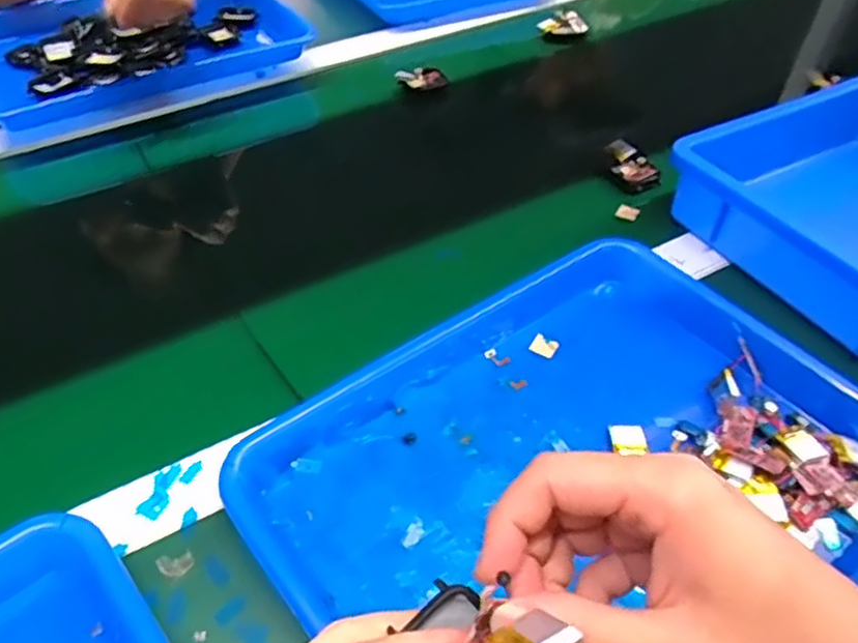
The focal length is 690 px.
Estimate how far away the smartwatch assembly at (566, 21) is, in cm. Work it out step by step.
Edges: (536, 26), (589, 26)
Physical size ≈ 6.1 cm
Apparent size = 589 - 536 = 53 px
Distance from the camera = focal length · physical size / apparent size = 690 · 6.1 / 53 = 79.4 cm
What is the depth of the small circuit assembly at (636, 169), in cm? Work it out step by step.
Edges: (607, 145), (650, 188)
Physical size ≈ 5.5 cm
Apparent size = √((650 - 607)² + (188 - 145)²) = 61 px
Distance from the camera = focal length · physical size / apparent size = 690 · 5.5 / 61 = 62.2 cm
